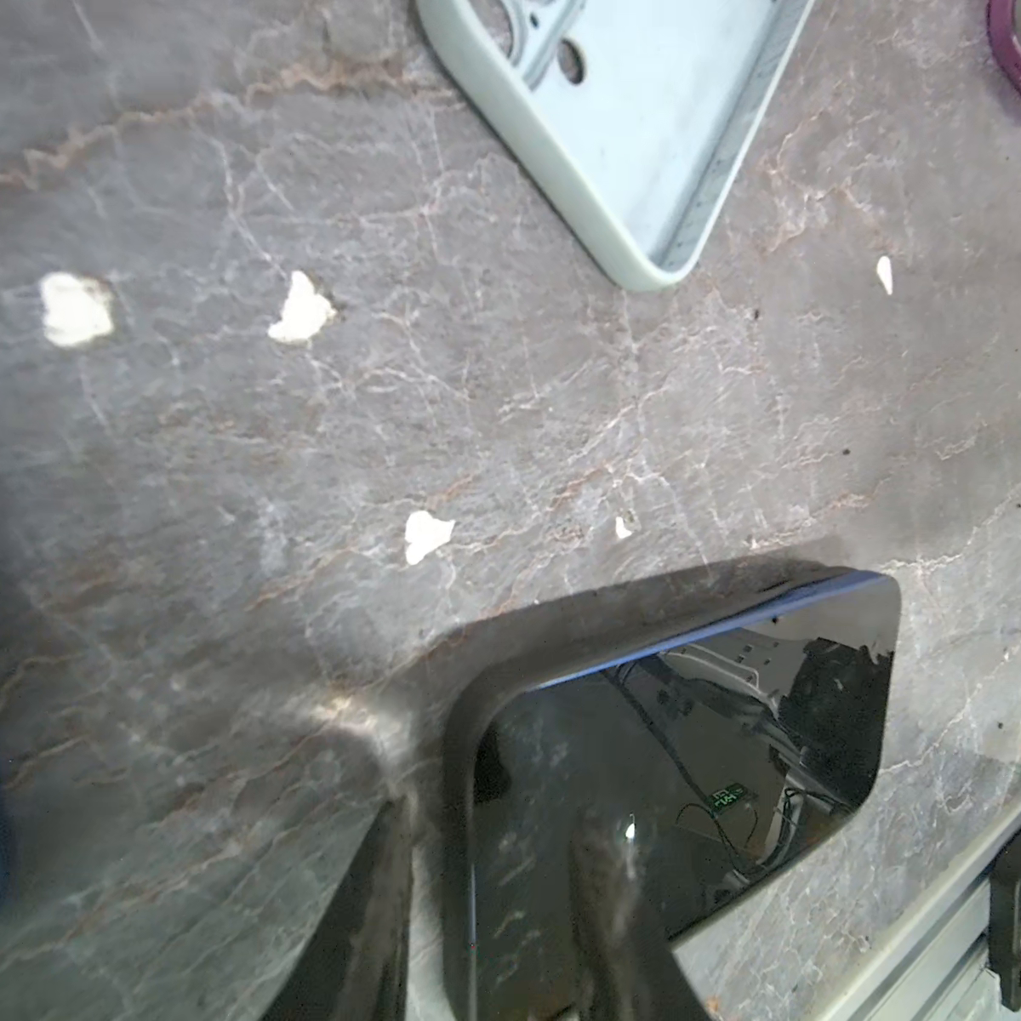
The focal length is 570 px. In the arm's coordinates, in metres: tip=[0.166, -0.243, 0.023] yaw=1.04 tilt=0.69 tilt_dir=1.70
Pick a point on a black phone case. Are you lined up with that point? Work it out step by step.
Black phone case: at (458, 776)
Where the gripper would land if it went straight down: (464, 810)
Offset right in the image ~ 0.001 m
Offset up in the image ~ 0.005 m
Image right, in the arm's axes = (cos(yaw), sin(yaw)) = (cos(1.04), sin(1.04)) = (0.506, 0.862)
Image up, in the arm's axes = (-sin(yaw), cos(yaw)) = (-0.862, 0.506)
Move = offset right * image right + offset up * image up = 0.001 * (0.506, 0.862) + 0.005 * (-0.862, 0.506) = (-0.004, 0.003) m
Goal = tip + move = (0.166, -0.243) + (-0.004, 0.003) = (0.162, -0.240) m
Length of the move = sqrt((-0.004)**2 + 0.003**2) = 0.005 m
Lined up (within 0.02 m)? 0.005 < 0.02, so yes
